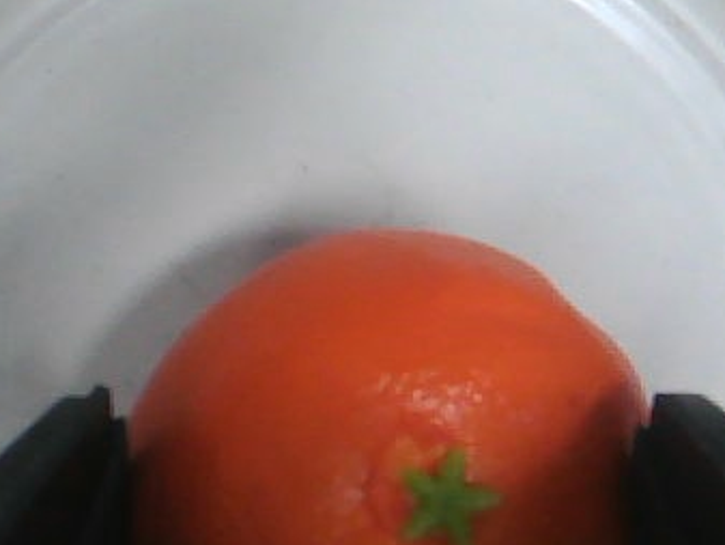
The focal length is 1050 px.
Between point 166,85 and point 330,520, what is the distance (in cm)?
9.9

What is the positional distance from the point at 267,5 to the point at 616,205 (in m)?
0.073

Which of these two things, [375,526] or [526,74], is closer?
[375,526]

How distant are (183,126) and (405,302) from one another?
8.0 cm

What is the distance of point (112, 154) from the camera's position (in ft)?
0.574

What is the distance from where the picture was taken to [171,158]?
17.7 cm

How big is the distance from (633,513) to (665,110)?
10.2 centimetres

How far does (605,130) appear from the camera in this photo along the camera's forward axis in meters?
0.193

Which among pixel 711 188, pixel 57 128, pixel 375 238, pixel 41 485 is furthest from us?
pixel 711 188

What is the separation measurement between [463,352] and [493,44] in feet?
0.317

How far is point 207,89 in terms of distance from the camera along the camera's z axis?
18.1 centimetres

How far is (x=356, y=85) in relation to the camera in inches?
7.31

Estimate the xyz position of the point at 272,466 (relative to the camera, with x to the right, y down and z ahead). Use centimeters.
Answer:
(-0.9, 1.9, 10.6)

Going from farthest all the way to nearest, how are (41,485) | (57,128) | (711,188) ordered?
(711,188) > (57,128) > (41,485)

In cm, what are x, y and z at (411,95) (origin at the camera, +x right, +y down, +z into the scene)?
(0.9, -3.2, 18.7)

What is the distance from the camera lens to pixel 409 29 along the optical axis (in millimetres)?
188

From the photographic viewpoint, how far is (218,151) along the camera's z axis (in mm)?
179

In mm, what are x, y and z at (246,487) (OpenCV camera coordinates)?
(-12, 21, 107)

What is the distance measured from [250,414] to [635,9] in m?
0.119

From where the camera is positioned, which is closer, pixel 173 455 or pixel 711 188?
pixel 173 455

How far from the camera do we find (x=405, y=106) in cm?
18.7

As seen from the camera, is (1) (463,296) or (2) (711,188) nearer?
(1) (463,296)

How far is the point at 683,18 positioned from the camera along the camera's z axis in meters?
0.189
